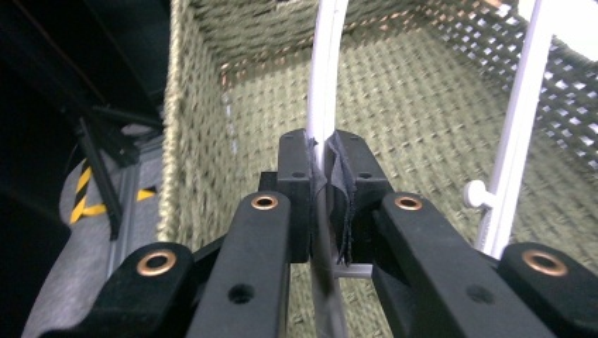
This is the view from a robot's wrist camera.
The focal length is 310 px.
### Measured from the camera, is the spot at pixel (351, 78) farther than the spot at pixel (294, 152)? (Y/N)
Y

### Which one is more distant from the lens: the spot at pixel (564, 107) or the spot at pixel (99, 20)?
the spot at pixel (99, 20)

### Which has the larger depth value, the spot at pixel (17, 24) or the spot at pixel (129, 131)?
the spot at pixel (129, 131)

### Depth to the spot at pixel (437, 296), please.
2.0 inches

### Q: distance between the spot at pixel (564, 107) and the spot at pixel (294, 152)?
8.9 inches

